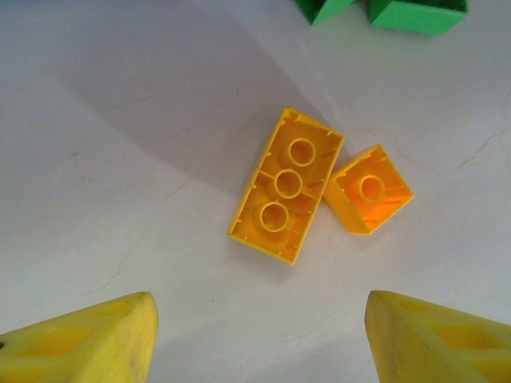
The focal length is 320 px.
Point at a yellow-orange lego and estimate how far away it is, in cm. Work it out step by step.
Pixel: (283, 195)
Opposite edges: (260, 249), (316, 121)
Size in pixels = √((316 − 260)² + (249 − 121)²) = 140 px
Physical size ≈ 6.3 cm
Depth = focal length × physical size ÷ size in pixels = 320 × 6.3 ÷ 140 = 14.4 cm
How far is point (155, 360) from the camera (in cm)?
13.9
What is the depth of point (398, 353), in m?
0.074
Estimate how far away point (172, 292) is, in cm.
14.3
